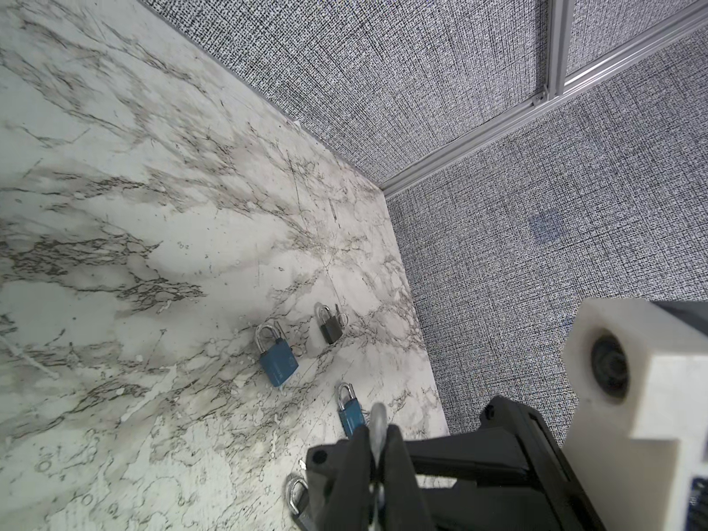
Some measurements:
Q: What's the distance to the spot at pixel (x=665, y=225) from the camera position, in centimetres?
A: 56.3 cm from the camera.
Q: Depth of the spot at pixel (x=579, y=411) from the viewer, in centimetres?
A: 11.4 cm or so.
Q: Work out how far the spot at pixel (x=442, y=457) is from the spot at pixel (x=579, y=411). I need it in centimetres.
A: Approximately 5.9 cm.
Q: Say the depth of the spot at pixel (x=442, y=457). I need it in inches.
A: Depth: 4.6 in.
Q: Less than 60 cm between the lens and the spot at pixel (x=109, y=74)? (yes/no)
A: Yes.
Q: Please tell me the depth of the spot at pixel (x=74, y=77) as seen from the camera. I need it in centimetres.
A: The spot at pixel (x=74, y=77) sits about 27.2 cm away.
